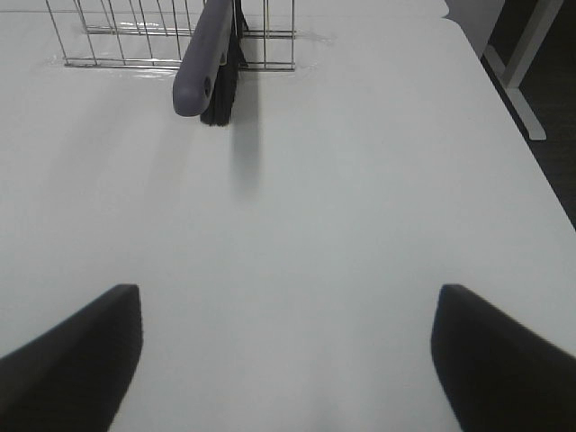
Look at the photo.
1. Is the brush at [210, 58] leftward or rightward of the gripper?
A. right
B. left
B.
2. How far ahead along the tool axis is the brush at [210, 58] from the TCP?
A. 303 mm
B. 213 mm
A.
